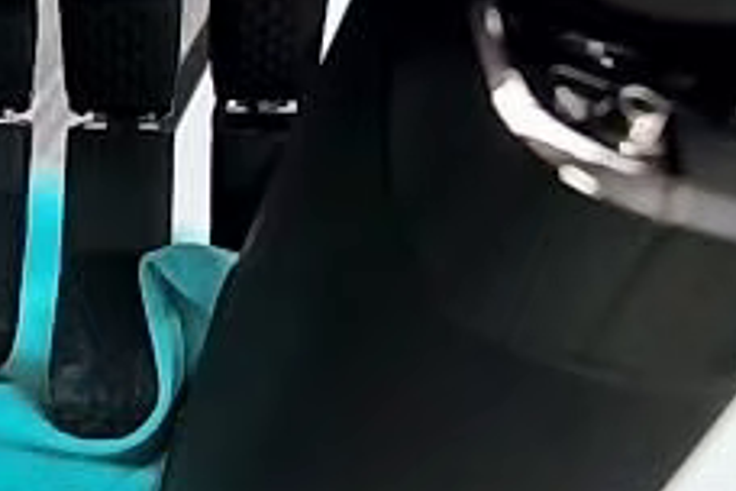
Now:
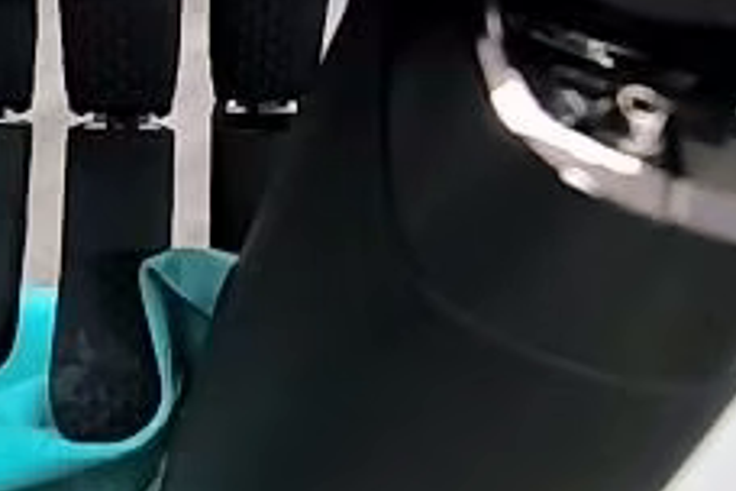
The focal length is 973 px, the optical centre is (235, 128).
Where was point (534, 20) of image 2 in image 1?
on the gripper
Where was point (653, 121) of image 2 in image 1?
on the gripper
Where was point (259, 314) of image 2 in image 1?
on the gripper
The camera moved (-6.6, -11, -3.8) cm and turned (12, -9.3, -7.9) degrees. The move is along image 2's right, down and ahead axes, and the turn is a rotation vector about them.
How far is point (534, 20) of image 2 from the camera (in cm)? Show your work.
Match in image 1: it moves with the camera, so can't triangulate
Estimated depth ≈ 7.1 cm
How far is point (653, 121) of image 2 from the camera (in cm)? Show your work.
Match in image 1: it moves with the camera, so can't triangulate
Estimated depth ≈ 6.7 cm
